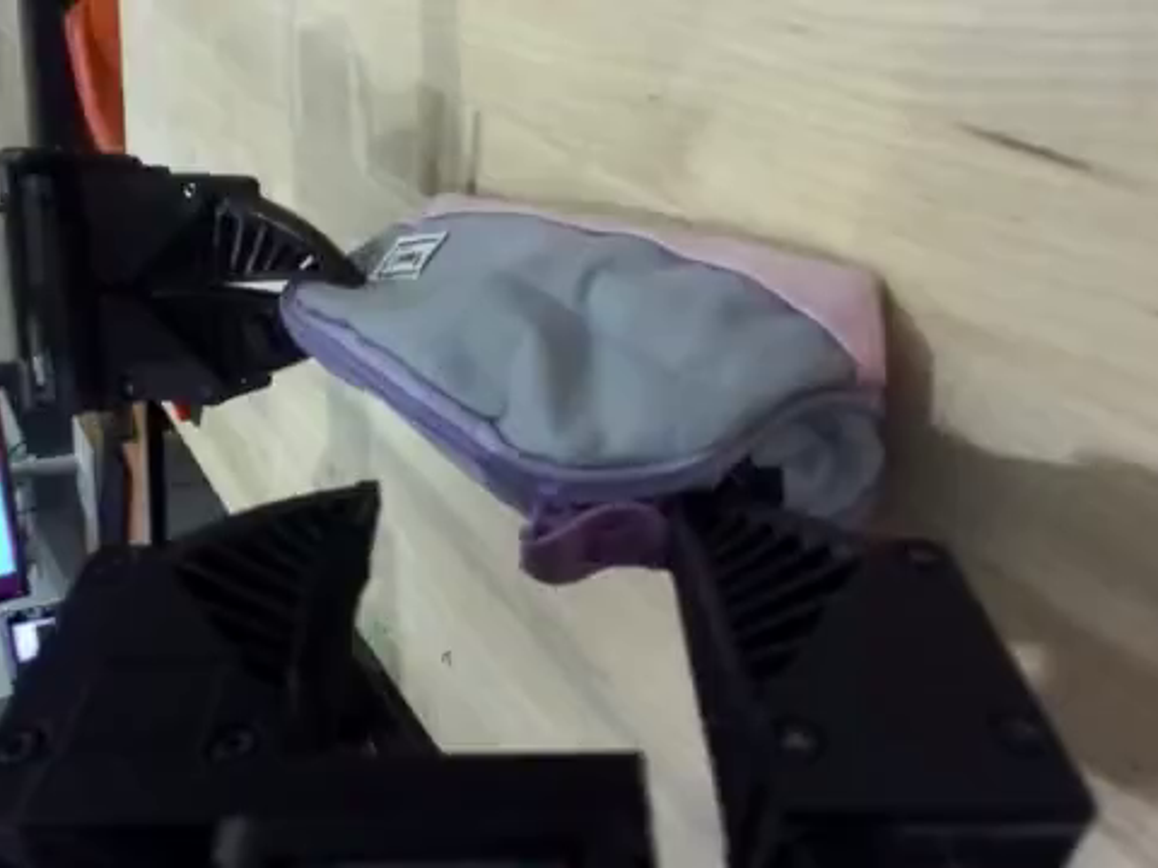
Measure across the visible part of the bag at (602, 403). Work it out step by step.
Physical size ~ 17.1 cm
Endpoints: (317, 358), (882, 449)
Size in pixels = sqrt((882 - 317)**2 + (449 - 358)**2) = 572 px
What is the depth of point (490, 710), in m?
0.435
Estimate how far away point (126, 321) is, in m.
0.338
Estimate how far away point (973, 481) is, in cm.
21.6
